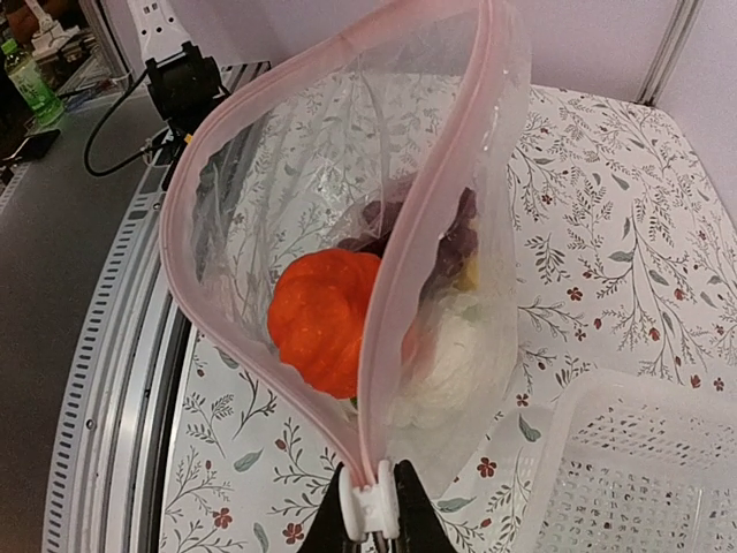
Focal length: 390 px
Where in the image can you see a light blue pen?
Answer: This image doesn't seem to have a light blue pen in it.
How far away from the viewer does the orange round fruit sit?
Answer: The orange round fruit lies at roughly 17.4 cm from the camera.
